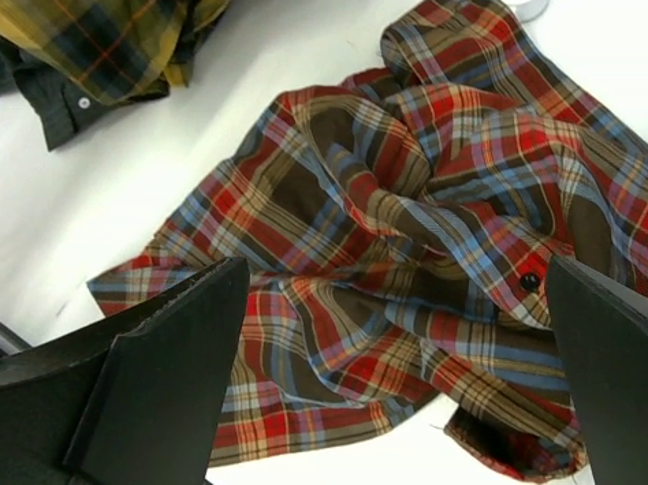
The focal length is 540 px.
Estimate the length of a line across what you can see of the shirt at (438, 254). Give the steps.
Physical size: about 33.2 cm
Opposite edges: (327, 86), (579, 469)
Size in the image = sqrt((579 - 327)^2 + (469 - 86)^2) = 458 px
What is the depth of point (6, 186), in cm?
61.2
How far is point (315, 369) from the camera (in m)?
0.388
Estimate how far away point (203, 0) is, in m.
0.560
